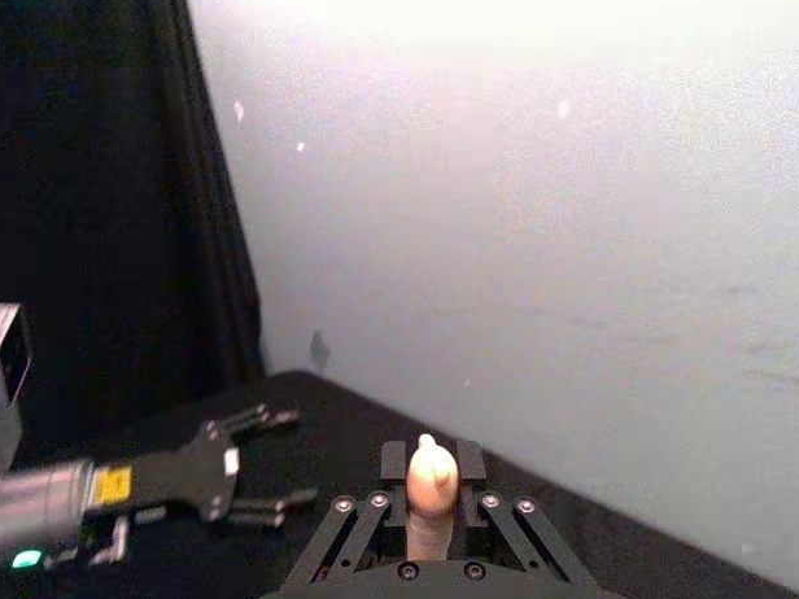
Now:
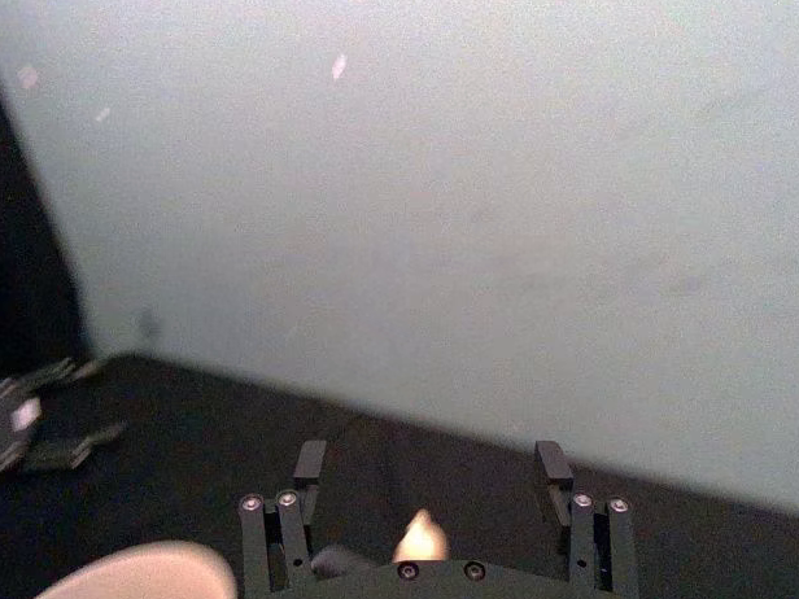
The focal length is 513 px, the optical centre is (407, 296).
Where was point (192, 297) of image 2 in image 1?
[364, 329]
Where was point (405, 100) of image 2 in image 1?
[642, 149]
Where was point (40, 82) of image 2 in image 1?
[247, 114]
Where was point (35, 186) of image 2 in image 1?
[233, 207]
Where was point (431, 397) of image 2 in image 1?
[628, 486]
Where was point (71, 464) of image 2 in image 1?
[270, 524]
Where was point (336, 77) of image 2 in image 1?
[555, 120]
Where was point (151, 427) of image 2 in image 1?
[319, 460]
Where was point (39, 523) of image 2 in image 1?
[221, 550]
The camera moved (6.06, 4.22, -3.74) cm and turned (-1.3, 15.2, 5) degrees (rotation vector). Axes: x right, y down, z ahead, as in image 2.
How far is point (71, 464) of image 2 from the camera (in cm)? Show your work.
In image 1: (270, 524)
Lens distortion: small
Without the rotation = (270, 524) rotated by (1.3, -15.2, -5) degrees = (135, 553)
Shift in y = 553 − 464 = 89 px
Pixels from centre = 553 − 296 = 257 px
Depth = (focal length × move down − pixels from centre × move ahead) / shift = (513 × 4.22 − 257 × (-3.74)) / 89 = (2164.86 − (-961.18)) / 89 = 3126.04 / 89 = 35.1 cm
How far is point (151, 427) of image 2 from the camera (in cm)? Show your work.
In image 1: (319, 460)
Lens distortion: small
Without the rotation = (319, 460) rotated by (1.3, -15.2, -5) degrees = (186, 474)
Shift in y = 474 − 427 = 47 px
Pixels from centre = 474 − 296 = 178 px
Depth = (focal length × move down − pixels from centre × move ahead) / shift = (513 × 4.22 − 178 × (-3.74)) / 47 = (2164.86 − (-665.72)) / 47 = 2830.58 / 47 = 60.2 cm
